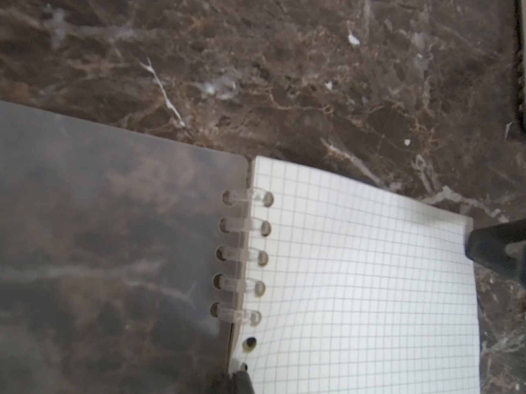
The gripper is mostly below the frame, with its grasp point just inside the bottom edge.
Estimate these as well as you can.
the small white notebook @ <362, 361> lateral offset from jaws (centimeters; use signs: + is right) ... 5.9
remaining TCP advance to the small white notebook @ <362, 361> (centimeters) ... 2.1
